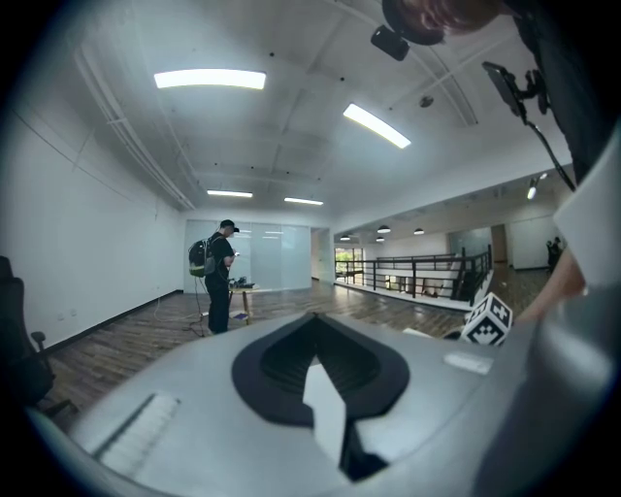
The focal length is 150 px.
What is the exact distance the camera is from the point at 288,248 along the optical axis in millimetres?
4830

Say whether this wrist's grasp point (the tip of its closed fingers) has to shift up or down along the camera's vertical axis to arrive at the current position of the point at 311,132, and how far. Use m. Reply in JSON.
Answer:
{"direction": "up", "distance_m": 2.324}

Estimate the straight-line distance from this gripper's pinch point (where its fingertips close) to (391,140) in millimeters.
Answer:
2443

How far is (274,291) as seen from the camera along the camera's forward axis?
14.353ft

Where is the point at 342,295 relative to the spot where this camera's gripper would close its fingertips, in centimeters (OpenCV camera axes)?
(86.0, 134.5, 371.6)

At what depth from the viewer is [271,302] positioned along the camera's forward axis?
331.4 centimetres

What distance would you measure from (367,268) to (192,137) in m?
5.73

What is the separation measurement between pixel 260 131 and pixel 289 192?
248.2 centimetres

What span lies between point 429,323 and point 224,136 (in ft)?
16.29

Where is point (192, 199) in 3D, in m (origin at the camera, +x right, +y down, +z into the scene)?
(-3.595, -1.382, 3.651)

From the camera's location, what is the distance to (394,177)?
10.249ft

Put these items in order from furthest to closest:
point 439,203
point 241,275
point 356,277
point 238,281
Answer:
point 356,277, point 241,275, point 439,203, point 238,281

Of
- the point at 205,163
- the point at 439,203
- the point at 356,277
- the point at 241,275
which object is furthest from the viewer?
the point at 356,277

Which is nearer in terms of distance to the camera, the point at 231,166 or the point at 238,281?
the point at 238,281

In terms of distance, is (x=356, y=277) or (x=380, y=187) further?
(x=356, y=277)

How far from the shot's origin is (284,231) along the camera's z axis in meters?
4.84

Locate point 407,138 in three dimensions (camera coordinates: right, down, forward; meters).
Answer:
(1.364, -1.503, 1.566)

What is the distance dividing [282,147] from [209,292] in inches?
124.16

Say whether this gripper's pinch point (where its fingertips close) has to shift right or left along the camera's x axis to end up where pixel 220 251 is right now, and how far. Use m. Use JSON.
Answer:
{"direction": "left", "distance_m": 1.031}

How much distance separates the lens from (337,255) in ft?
17.41

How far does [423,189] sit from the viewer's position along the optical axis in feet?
8.25

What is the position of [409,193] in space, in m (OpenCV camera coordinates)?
(2.241, -1.150, 2.820)

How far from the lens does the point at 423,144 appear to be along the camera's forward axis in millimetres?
2177

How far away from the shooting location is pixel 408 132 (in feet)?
6.57

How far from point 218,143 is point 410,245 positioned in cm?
609.3

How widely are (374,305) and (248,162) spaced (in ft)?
14.77

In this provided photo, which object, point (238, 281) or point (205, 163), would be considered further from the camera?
point (205, 163)
